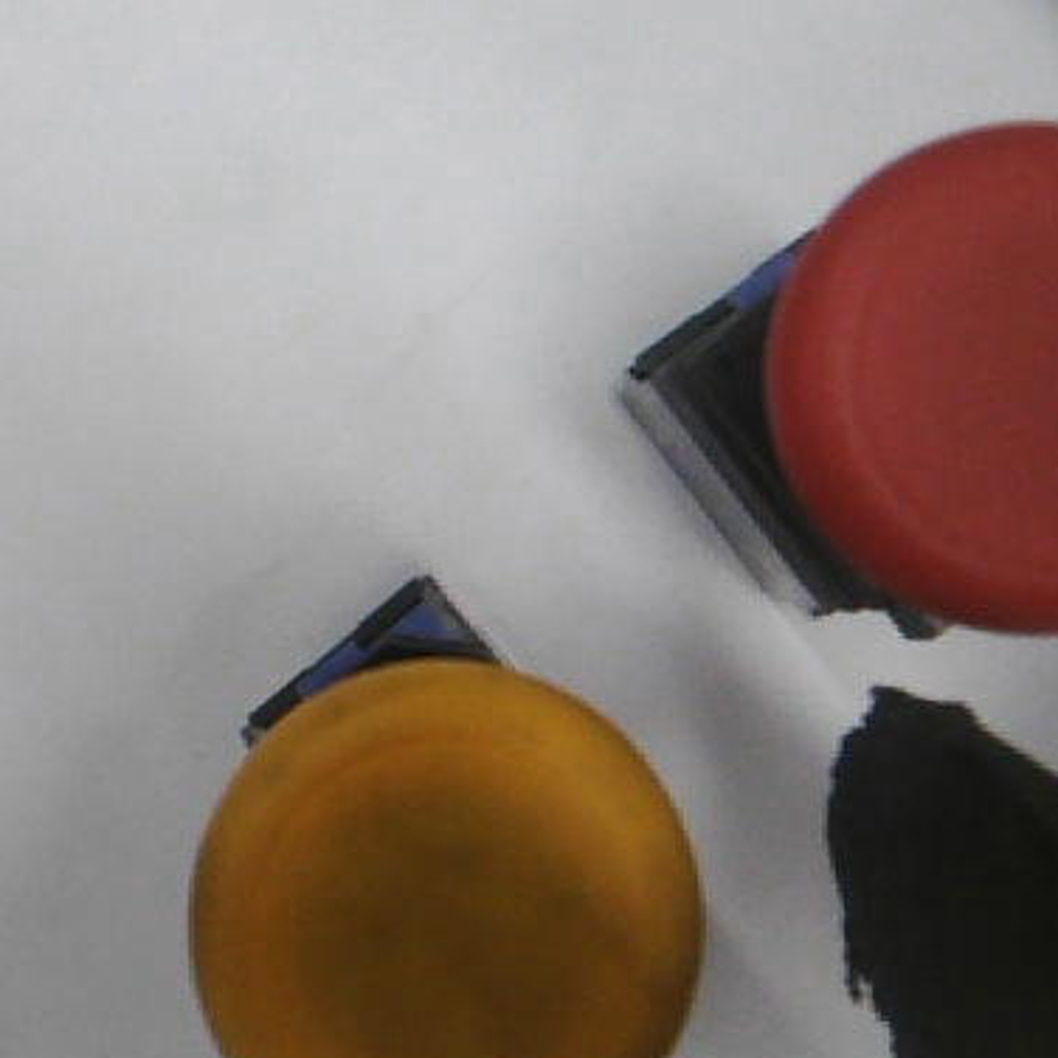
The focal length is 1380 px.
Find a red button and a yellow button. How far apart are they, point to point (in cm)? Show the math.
Red button: at (1031, 389), depth ≈ 10.2 cm
Yellow button: at (448, 896), depth ≈ 10.1 cm
Offset across the image ≈ 5.7 cm
Depth offset = 10.2 − 10.1 = 0.1 cm
Total distance = √(offset across the image² + depth offset²) = √(5.7² + 0.1²) = 5.7 cm
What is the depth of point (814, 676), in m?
0.176
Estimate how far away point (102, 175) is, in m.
0.180
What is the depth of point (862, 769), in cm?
12.2
